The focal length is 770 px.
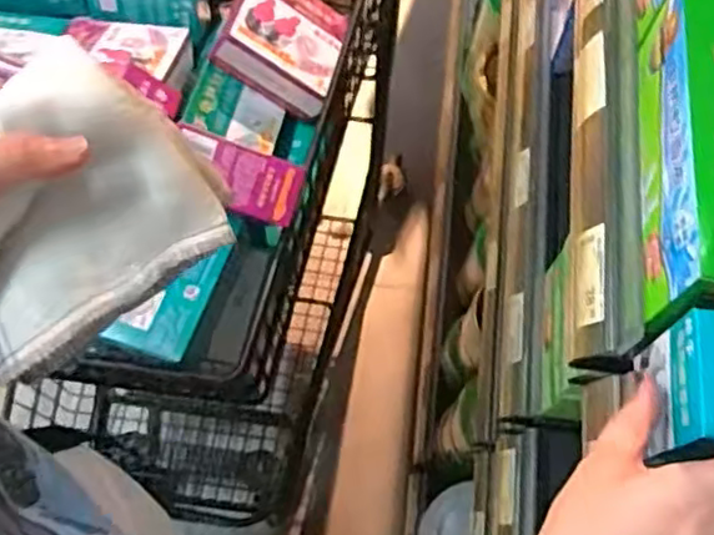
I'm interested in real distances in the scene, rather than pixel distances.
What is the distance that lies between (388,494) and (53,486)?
1.029 metres

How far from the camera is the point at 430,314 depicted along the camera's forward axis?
1489 mm

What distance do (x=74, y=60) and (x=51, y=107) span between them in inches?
0.94

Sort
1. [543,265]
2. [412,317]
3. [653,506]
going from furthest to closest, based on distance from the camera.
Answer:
[412,317], [543,265], [653,506]

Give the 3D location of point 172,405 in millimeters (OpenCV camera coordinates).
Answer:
(-304, 229, 1307)

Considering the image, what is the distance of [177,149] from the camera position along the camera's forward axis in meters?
0.374

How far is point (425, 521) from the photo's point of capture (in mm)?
1141

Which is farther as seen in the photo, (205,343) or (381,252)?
(381,252)

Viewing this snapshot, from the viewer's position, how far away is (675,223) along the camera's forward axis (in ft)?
1.299

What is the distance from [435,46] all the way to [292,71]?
1.414m

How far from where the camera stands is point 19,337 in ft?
1.194

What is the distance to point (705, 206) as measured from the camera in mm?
375

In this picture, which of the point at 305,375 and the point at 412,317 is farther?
the point at 412,317

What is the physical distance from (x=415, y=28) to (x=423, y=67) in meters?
0.112

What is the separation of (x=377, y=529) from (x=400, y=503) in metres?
0.059

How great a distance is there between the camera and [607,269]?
479mm

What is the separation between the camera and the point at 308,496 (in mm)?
1487

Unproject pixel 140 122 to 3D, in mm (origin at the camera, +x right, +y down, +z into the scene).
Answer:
(-102, -68, 363)

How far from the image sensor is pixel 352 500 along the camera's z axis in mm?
1452

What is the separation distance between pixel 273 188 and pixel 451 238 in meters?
0.924

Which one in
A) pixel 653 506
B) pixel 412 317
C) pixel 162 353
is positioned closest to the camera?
pixel 653 506

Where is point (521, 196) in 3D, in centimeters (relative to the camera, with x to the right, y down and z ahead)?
(17.9, -7.7, 82.2)

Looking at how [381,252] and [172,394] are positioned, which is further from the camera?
[381,252]
